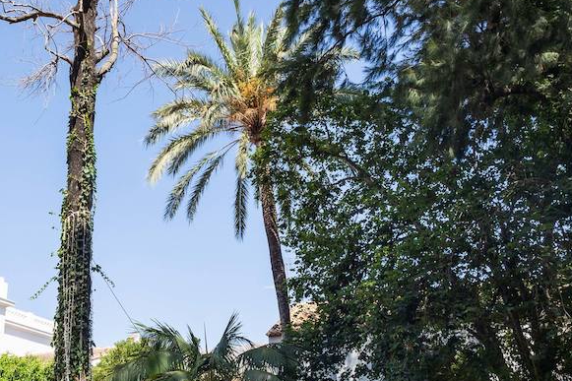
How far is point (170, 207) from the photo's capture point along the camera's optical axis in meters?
25.4

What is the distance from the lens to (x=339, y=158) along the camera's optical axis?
19.5m

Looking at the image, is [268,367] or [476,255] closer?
[476,255]

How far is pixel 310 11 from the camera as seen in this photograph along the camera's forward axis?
16.6 meters

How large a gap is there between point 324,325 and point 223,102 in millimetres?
9409

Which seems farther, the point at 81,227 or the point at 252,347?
the point at 252,347

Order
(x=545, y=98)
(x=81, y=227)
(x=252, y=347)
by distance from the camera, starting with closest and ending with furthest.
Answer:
(x=81, y=227) → (x=545, y=98) → (x=252, y=347)

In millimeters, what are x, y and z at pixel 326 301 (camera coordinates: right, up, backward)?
(994, -3068, -18617)

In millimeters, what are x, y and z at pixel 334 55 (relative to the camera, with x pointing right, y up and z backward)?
(1151, 3568, -18462)

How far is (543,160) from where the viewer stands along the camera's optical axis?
14579mm

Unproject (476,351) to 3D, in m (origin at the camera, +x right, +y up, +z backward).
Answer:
(4.04, -3.59, -15.63)

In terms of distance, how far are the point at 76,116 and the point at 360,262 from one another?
822cm

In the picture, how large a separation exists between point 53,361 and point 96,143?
14.4 ft

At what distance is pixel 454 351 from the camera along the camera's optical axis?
15.4 m

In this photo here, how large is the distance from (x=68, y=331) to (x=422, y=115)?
8.51 meters

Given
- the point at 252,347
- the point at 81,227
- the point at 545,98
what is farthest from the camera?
the point at 252,347

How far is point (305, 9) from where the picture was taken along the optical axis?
16.7m

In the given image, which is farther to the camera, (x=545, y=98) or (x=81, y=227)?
(x=545, y=98)

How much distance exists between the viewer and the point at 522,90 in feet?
50.1

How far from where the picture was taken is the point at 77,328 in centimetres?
1171

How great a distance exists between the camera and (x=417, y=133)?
15795 mm

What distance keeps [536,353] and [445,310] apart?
2516 millimetres

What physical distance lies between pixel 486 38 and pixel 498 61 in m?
0.49
